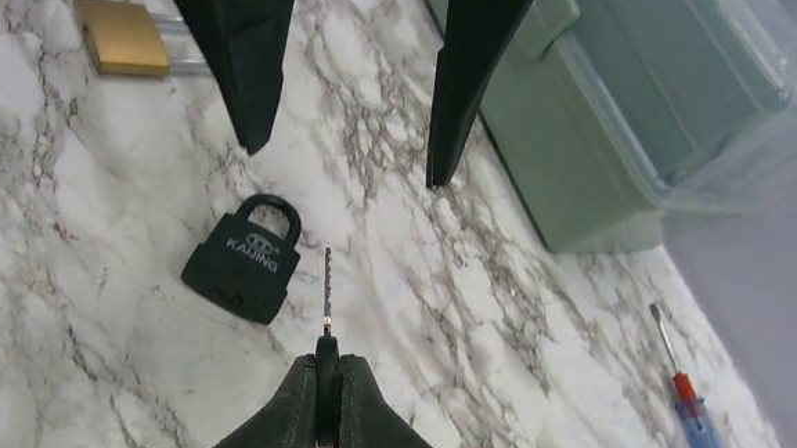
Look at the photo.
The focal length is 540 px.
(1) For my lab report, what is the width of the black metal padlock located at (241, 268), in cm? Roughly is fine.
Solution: about 5 centimeters
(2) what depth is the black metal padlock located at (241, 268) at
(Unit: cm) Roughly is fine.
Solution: about 30 centimeters
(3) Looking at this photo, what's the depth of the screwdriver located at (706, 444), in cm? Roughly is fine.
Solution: about 48 centimeters
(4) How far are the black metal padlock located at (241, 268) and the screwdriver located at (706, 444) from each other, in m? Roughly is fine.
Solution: about 0.44 meters
